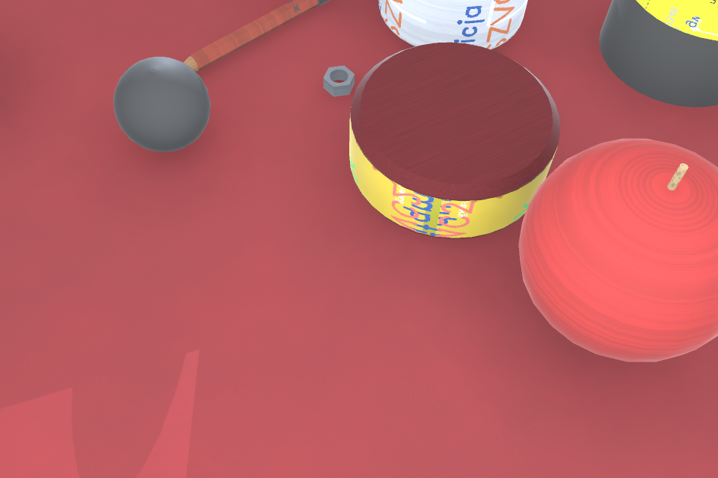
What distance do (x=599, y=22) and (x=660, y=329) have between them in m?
0.206

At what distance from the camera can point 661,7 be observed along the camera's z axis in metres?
0.316

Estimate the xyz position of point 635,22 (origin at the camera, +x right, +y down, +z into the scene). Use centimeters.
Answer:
(12.4, -9.8, 33.3)

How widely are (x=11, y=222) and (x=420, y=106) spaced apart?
17.4 centimetres

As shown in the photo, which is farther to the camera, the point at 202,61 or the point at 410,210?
the point at 202,61

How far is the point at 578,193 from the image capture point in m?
0.237

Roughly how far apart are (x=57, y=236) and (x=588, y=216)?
8.11 inches

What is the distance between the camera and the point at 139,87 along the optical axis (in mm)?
295

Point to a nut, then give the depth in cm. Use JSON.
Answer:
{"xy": [339, 75], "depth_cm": 34.9}

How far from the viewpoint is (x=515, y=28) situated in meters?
0.363

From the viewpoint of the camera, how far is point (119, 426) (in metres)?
0.257

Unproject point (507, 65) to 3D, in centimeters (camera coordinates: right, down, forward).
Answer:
(6.2, -7.3, 31.0)

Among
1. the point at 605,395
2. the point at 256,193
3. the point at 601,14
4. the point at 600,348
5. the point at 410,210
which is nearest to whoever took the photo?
the point at 600,348

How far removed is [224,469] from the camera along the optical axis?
0.820ft

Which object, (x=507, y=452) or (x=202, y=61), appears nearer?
(x=507, y=452)

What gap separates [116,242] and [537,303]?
6.58 inches

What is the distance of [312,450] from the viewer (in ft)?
0.833

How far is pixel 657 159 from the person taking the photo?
0.237m
